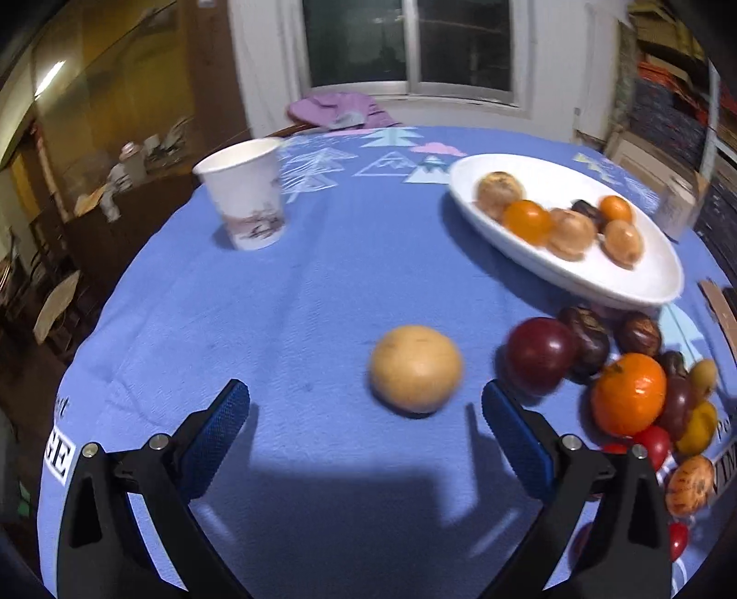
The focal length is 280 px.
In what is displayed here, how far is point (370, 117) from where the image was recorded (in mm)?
861

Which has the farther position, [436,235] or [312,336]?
[436,235]

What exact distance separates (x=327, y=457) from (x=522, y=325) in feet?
0.368

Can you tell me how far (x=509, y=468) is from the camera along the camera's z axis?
4.03 inches

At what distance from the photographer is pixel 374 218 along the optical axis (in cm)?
24.8

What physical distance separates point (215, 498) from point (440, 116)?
1463mm

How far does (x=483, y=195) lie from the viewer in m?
0.207

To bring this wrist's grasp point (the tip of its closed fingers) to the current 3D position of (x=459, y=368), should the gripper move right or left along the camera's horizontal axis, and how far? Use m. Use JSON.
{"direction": "right", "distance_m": 0.043}

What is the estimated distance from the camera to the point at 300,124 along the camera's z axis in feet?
3.020

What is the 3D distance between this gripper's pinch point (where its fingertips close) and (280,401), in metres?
0.045

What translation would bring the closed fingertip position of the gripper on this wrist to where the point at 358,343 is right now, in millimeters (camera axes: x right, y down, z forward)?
(-3, -12, 27)

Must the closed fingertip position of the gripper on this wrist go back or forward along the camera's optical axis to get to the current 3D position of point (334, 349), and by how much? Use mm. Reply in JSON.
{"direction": "forward", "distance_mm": 25}

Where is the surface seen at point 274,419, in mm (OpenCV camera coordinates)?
(-44, 58, 128)

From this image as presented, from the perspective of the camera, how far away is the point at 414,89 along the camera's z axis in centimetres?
107.2

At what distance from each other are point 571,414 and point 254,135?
152.3 centimetres

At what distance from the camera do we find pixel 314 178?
0.330 m

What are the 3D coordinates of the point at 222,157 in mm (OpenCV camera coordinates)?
(-127, -131, 207)

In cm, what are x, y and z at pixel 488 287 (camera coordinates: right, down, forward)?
(8.5, -1.1, 18.1)

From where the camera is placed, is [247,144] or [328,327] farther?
[247,144]

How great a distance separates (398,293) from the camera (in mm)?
183

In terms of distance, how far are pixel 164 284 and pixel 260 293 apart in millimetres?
101

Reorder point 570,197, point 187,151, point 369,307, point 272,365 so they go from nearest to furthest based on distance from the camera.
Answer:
point 272,365 < point 369,307 < point 570,197 < point 187,151

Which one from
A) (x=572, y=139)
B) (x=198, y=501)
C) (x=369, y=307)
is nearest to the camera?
(x=198, y=501)

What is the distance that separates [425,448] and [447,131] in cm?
53.1

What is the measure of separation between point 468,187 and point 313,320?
0.185 metres

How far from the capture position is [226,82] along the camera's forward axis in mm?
832

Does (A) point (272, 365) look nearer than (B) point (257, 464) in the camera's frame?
No
